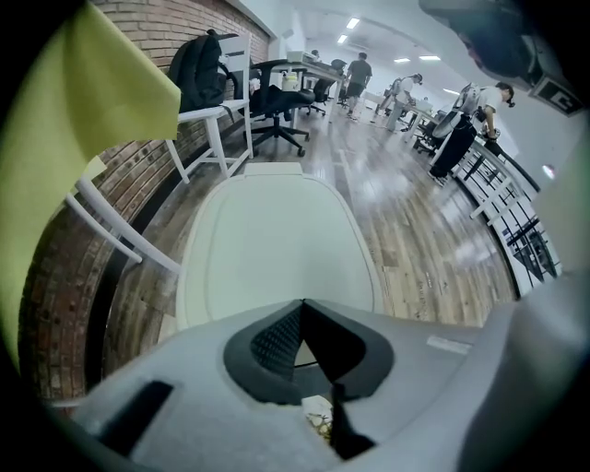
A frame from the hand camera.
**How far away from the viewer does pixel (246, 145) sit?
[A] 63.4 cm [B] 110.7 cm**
[B]

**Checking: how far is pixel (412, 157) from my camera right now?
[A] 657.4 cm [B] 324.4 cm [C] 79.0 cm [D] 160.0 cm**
[D]

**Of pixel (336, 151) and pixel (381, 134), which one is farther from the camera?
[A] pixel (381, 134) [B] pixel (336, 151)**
[A]

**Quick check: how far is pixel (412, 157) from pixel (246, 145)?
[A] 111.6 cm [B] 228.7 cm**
[B]

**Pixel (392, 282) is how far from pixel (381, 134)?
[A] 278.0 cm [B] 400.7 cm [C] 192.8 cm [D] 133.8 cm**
[A]

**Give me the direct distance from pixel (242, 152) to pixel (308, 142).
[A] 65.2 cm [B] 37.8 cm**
[A]

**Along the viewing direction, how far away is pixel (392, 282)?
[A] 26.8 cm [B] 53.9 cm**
[B]

